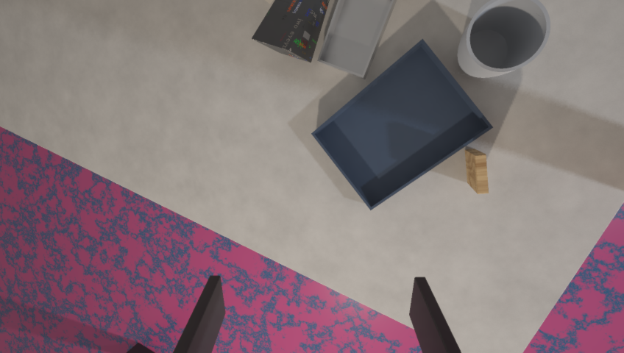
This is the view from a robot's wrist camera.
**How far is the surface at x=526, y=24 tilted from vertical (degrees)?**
2 degrees

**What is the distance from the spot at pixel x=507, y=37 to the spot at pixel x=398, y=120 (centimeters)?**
16.2 centimeters

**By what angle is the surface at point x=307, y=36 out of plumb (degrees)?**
0 degrees

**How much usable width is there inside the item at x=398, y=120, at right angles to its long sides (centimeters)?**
13.8 centimeters

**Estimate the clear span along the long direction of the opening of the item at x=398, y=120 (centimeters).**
18.8 centimeters

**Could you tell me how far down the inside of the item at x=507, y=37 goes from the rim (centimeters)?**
9.9 centimeters

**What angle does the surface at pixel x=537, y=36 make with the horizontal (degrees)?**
89 degrees

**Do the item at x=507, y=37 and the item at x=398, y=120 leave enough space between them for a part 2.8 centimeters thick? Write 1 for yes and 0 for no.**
0

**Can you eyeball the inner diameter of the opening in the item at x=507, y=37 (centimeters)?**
6.6 centimeters

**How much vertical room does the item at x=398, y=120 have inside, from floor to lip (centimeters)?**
2.2 centimeters

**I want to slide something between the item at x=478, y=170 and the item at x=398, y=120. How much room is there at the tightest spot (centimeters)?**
0.8 centimeters

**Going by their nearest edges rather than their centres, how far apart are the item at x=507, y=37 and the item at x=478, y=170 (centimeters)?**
8.9 centimeters

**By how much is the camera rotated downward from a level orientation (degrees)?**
70 degrees

